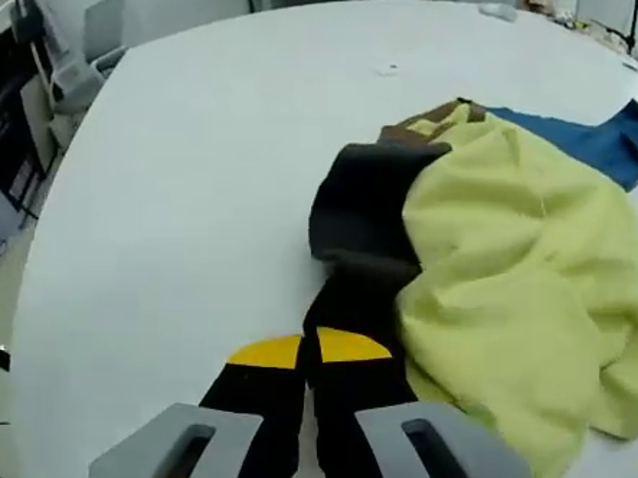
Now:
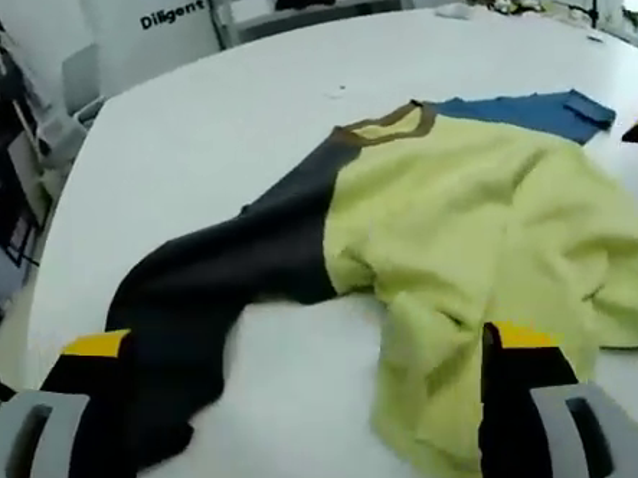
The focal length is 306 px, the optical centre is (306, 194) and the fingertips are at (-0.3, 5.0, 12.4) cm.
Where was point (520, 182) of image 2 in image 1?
[564, 218]
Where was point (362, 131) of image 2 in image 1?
[416, 127]
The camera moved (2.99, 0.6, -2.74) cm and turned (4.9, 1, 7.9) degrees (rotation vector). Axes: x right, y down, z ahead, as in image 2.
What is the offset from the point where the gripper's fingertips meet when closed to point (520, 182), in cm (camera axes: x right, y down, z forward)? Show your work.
Same point in image 1: (564, 218)
Lens distortion: too large to triangulate
Estimated depth ≈ 23.5 cm
Right of the camera ≈ 20.0 cm
Down from the camera ≈ -1.2 cm
Offset = (right, down, depth) - fingertips = (20.0, -1.2, 23.5) - (-0.3, 5.0, 12.4) = (20.3, -6.2, 11.1) cm
Would closing now pinch that exact spot? no
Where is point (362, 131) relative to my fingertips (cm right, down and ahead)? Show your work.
Same point in image 1: (416, 127)
Lens distortion: too large to triangulate
Estimated depth ≈ 32.6 cm
Right of the camera ≈ 6.1 cm
Down from the camera ≈ -6.9 cm
Offset = (right, down, depth) - fingertips = (6.1, -6.9, 32.6) - (-0.3, 5.0, 12.4) = (6.4, -11.9, 20.2) cm
Would closing now pinch that exact spot? no
